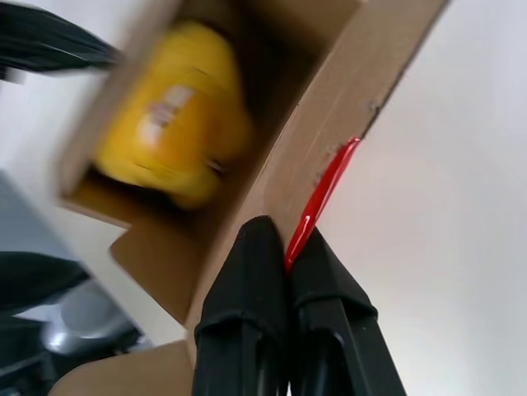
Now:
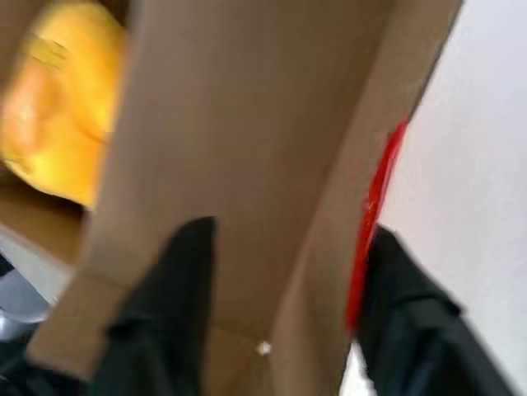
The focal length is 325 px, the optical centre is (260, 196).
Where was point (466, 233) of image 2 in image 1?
[495, 252]
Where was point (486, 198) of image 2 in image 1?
[512, 221]
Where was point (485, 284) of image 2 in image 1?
[515, 298]
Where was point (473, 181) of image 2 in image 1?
[499, 207]
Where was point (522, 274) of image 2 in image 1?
out of view
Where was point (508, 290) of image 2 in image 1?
out of view
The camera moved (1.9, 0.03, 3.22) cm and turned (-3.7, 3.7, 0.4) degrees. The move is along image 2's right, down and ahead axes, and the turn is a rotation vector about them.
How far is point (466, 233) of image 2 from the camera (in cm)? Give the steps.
In image 1: (495, 252)
Lens distortion: small
With the camera's turn undone = (495, 252) rotated by (3.7, -3.7, -0.4) degrees = (463, 227)
Shift in y = 227 - 233 = -6 px, too small to triangulate
Depth ~ 16.5 cm
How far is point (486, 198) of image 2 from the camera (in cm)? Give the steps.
In image 1: (512, 221)
Lens distortion: small
With the camera's turn undone = (512, 221) rotated by (3.7, -3.7, -0.4) degrees = (479, 198)
Shift in x = 479 - 486 = -7 px, too small to triangulate
Depth ~ 16.3 cm
